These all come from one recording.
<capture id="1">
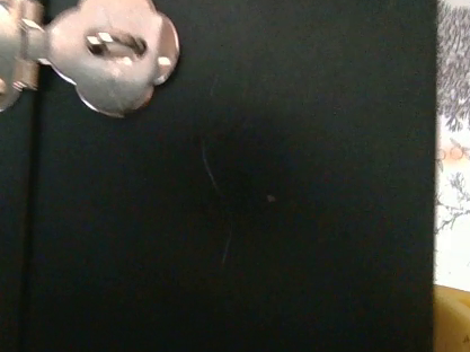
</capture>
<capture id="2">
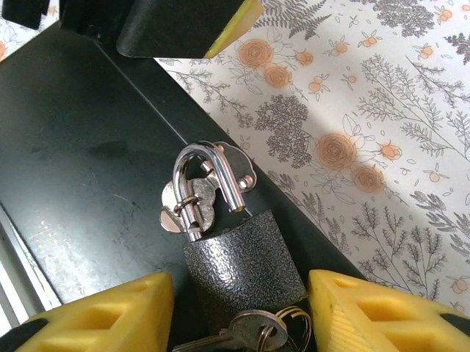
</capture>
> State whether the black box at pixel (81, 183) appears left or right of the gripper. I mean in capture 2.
Left.
